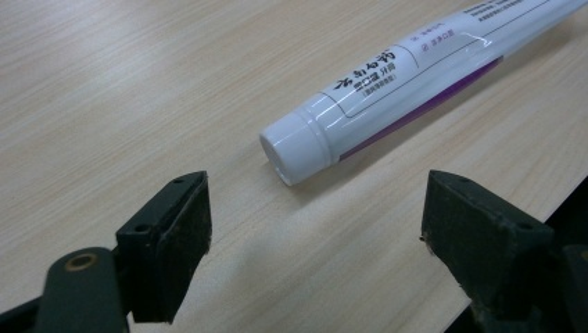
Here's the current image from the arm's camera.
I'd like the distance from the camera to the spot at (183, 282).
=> 7.7 centimetres
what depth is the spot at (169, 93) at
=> 16.6 centimetres
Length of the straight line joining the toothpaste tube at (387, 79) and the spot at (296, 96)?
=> 5.1 centimetres
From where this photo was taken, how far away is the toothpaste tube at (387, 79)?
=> 12.8 centimetres
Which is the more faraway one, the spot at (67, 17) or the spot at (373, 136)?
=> the spot at (67, 17)
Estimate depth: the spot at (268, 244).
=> 12.6 centimetres
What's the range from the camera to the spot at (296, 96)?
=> 16.1 centimetres
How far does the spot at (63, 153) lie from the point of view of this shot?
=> 15.1 centimetres
